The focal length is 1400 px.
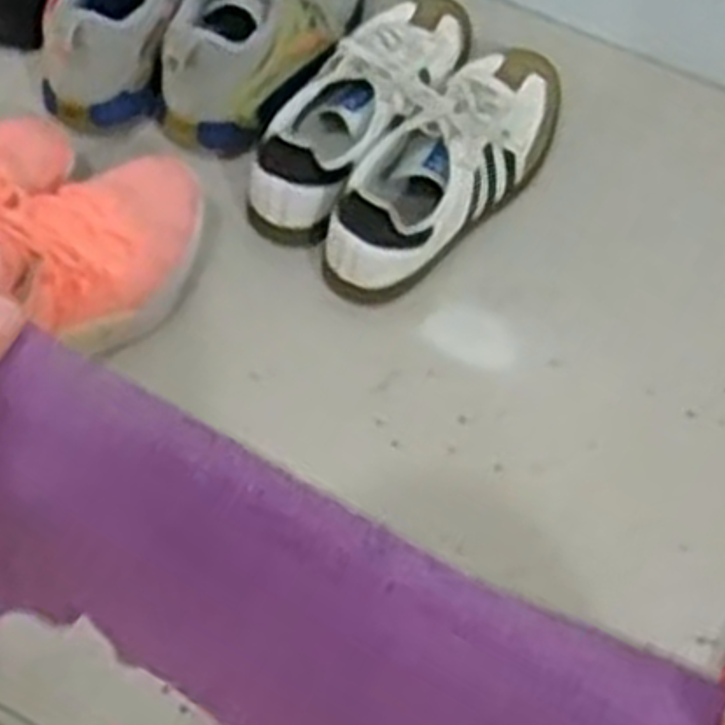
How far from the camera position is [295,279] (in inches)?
46.48

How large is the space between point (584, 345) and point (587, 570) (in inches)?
8.88

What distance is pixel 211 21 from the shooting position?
122.9 cm

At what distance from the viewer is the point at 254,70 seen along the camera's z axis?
1.233 meters

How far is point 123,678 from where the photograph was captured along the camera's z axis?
0.954 meters

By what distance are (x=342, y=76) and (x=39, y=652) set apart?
565 millimetres

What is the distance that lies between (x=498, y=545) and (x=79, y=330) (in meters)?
0.361

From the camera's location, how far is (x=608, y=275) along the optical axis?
1.228m

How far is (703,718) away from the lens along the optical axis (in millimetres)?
435

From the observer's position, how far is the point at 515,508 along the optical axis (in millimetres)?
1083

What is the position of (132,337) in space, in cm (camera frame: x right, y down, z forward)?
(-18.9, -2.1, 113.9)

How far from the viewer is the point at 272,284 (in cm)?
118.0

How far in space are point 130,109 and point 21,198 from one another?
0.206 m

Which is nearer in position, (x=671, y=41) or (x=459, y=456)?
(x=459, y=456)

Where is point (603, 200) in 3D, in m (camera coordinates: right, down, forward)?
(0.219, -0.147, 1.277)

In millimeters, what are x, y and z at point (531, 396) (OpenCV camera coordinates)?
(139, 28, 1156)

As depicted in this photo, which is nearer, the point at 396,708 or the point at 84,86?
the point at 396,708

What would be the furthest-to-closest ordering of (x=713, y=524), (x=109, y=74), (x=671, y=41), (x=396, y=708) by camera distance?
(x=671, y=41)
(x=109, y=74)
(x=713, y=524)
(x=396, y=708)

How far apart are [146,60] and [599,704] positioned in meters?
0.913

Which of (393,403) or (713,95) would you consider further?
(713,95)

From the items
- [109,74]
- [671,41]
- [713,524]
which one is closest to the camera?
[713,524]

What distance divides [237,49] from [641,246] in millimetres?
398

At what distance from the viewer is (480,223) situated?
1.244 meters
